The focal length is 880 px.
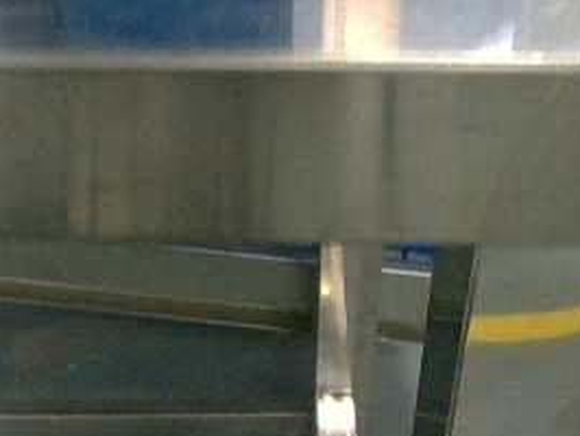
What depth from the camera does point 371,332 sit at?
0.910m

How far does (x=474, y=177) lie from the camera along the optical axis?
17.4 cm

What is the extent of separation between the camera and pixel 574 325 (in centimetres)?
20.3

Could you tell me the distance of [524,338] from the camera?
204 millimetres

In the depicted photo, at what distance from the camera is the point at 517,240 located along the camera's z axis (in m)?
0.183

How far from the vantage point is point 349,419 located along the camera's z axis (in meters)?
0.891

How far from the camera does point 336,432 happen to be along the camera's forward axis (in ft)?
2.860

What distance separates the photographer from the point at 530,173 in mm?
175
